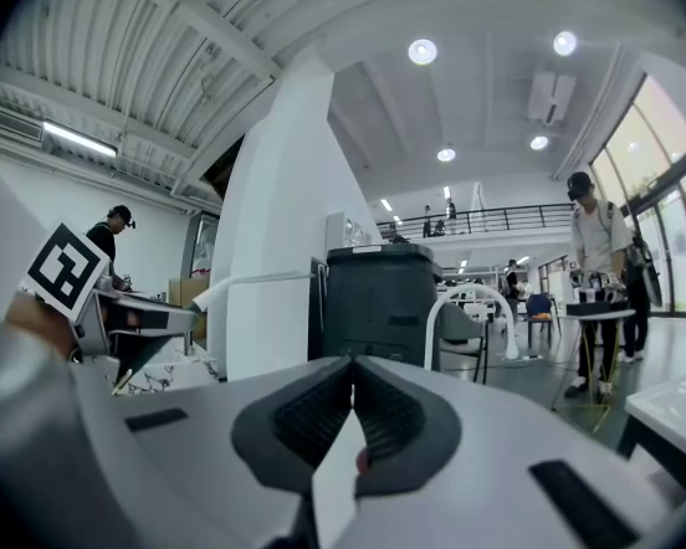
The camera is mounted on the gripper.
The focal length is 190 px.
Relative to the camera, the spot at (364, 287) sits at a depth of 82.7 cm.
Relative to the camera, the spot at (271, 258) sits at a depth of 60.3 cm.
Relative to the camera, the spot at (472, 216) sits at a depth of 484.8 cm.
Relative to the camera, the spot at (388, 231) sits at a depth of 601.7 cm.
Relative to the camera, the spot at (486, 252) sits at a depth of 477.8 cm.
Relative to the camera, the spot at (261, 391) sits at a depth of 6.5 cm.
